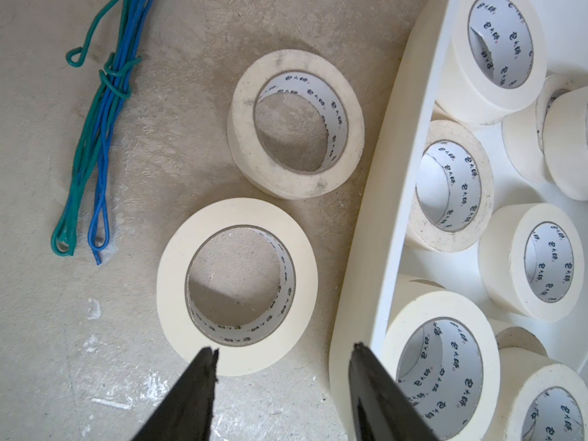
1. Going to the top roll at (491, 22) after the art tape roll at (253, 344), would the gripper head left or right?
Right
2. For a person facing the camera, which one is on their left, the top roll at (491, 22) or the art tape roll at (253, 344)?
The top roll
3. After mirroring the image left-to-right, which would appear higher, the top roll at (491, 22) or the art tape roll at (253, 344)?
The top roll
